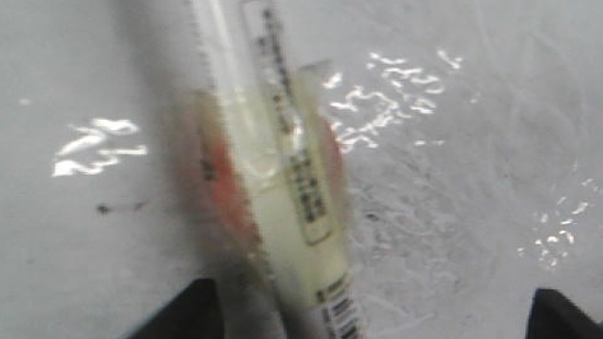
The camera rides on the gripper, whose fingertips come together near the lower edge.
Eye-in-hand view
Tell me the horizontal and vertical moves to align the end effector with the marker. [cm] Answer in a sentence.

Centering the claw on the marker means moving it 1.6 cm left and 2.8 cm up.

